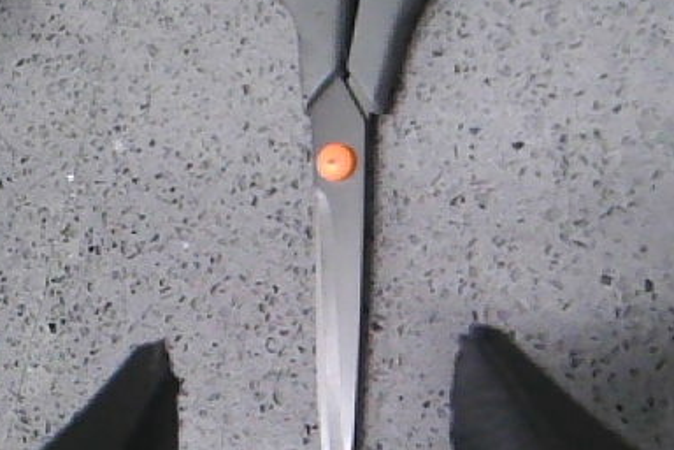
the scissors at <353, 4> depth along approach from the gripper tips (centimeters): 14
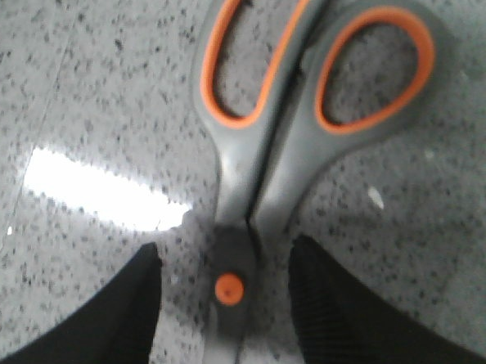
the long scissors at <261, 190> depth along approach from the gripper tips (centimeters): 3
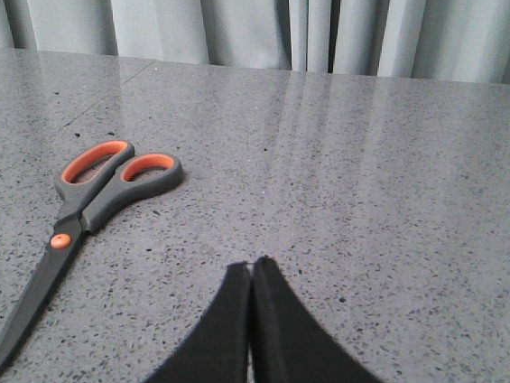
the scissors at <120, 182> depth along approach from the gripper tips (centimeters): 17
